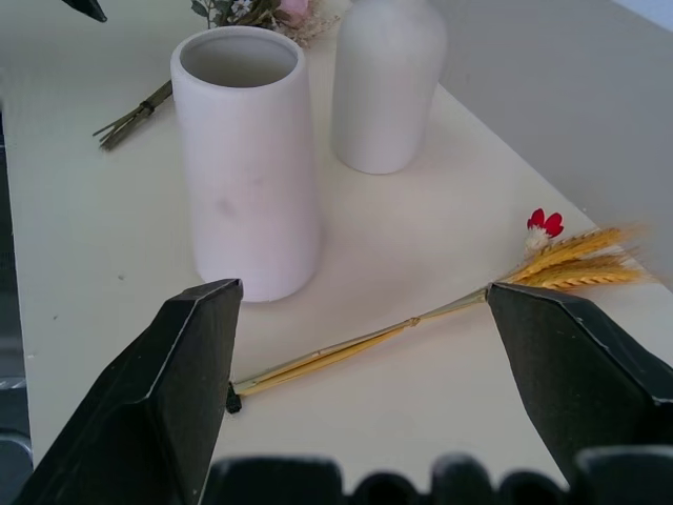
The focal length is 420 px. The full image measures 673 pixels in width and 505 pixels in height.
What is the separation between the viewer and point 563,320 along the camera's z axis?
0.240 ft

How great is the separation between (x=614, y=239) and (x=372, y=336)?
19.6cm

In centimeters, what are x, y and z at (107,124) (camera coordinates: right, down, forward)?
(-19.6, -11.2, 36.0)

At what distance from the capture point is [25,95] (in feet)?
1.218

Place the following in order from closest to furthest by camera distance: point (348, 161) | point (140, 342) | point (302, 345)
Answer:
1. point (140, 342)
2. point (302, 345)
3. point (348, 161)

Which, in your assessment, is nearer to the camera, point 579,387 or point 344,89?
point 579,387

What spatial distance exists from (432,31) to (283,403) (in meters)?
0.258

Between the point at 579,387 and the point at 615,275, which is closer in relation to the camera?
the point at 579,387

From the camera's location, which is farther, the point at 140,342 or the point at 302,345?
the point at 302,345

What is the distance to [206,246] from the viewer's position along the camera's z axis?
0.231 meters

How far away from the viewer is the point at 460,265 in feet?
1.023

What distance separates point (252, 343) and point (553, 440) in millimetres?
195

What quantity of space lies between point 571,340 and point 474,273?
24.7 centimetres

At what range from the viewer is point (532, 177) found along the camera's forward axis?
1.280ft

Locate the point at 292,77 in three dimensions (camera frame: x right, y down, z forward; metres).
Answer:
(-0.016, -0.075, 0.177)

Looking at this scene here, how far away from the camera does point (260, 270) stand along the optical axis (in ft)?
0.776

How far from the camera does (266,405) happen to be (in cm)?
23.1

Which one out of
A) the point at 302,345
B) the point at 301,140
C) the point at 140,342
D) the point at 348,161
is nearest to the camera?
the point at 140,342

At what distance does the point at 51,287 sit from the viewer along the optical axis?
25.9 cm

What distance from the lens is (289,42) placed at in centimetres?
19.3

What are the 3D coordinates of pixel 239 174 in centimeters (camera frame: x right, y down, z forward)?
(-4.2, -3.6, 19.0)

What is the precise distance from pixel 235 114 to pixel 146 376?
0.135 metres

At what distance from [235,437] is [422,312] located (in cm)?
14.0
